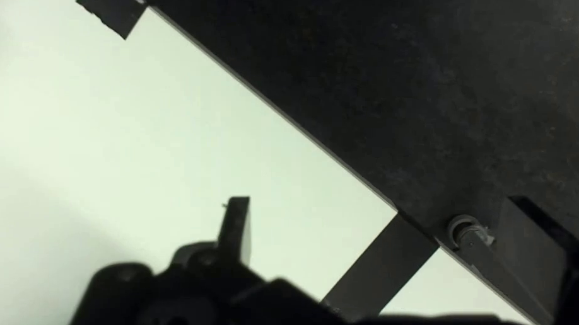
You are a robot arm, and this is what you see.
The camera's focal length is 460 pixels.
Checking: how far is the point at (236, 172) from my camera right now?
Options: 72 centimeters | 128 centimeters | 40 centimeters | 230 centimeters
40 centimeters
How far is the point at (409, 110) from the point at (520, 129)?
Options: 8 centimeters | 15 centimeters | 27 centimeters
27 centimeters
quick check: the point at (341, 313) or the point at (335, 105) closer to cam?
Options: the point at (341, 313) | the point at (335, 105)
the point at (341, 313)
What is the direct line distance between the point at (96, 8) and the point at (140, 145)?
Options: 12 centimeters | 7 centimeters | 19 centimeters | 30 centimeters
12 centimeters
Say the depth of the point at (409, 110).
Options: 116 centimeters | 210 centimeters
116 centimeters
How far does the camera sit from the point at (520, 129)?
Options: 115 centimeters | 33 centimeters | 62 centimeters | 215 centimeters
115 centimeters
